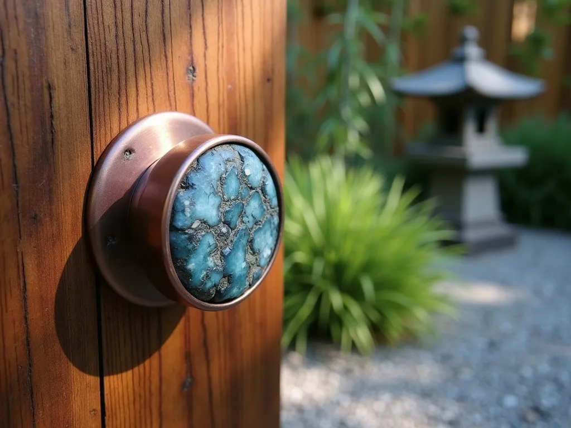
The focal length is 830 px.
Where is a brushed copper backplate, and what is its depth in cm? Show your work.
Position in the image: (120, 194)
Edges: (111, 286), (150, 115)
Size in the image = sqrt((150 - 111)**2 + (286 - 115)**2) = 175 px
Actual size ~ 6.3 cm
Distance = focal length * actual size / size in the image = 830 * 6.3 / 175 = 29.9 cm
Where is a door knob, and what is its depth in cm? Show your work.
Position in the image: (183, 214)
Edges: (97, 163), (270, 264)
Size in the image = sqrt((270 - 97)**2 + (264 - 163)**2) = 200 px
Actual size ~ 7.1 cm
Distance = focal length * actual size / size in the image = 830 * 7.1 / 200 = 29.5 cm
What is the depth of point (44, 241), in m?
0.281
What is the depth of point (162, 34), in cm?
30.8
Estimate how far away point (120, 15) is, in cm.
29.4
